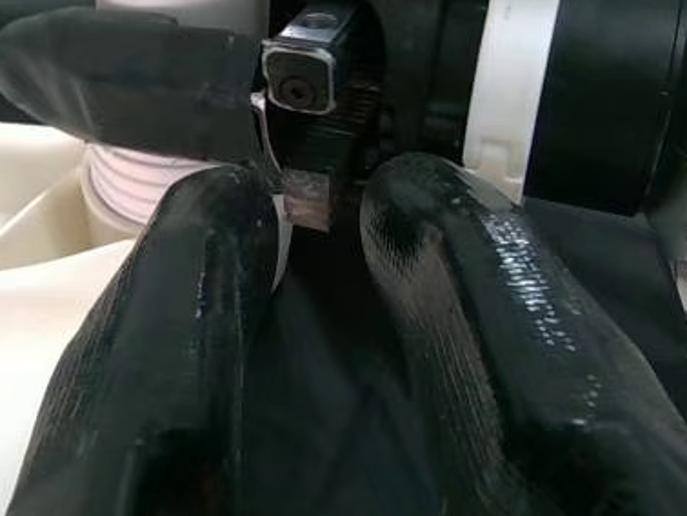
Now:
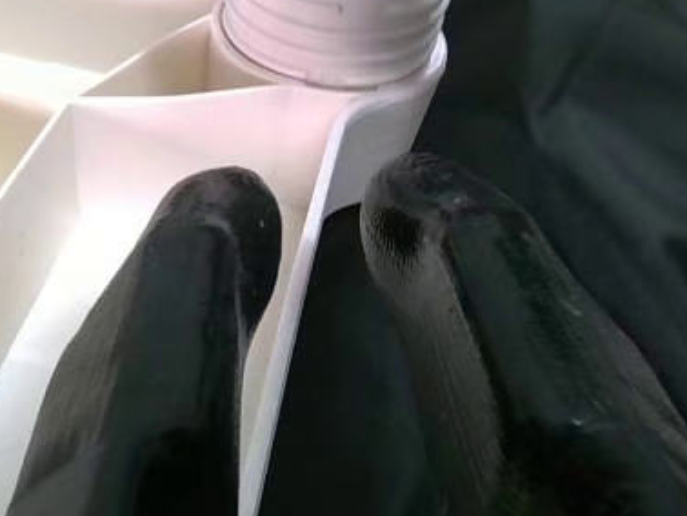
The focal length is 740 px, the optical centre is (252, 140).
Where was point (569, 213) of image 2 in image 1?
hidden
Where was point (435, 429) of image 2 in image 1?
on the gripper
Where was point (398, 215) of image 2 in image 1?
on the gripper
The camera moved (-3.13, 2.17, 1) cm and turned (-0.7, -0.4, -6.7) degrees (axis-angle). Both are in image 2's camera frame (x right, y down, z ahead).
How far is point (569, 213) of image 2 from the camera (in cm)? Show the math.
Same point in image 1: hidden, so can't triangulate
Depth by eye ≈ 21.1 cm
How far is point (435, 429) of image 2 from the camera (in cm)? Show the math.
Same point in image 1: it moves with the camera, so can't triangulate
Depth by eye ≈ 7.2 cm
